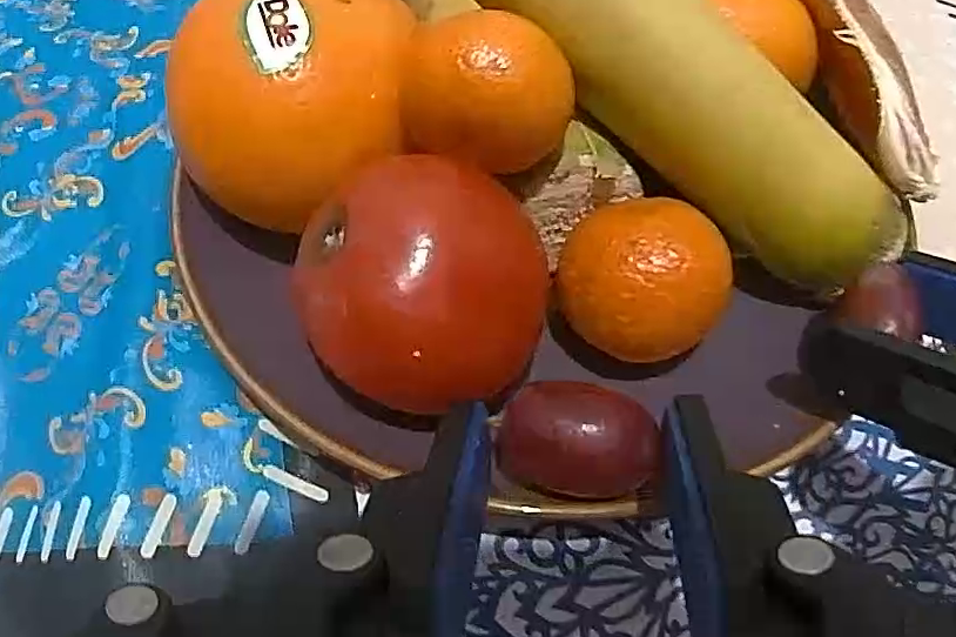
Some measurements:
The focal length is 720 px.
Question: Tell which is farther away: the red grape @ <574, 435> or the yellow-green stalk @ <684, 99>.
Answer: the yellow-green stalk

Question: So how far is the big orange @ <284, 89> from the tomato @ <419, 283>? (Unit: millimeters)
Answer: roughly 48 mm

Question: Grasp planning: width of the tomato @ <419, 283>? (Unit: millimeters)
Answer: roughly 47 mm

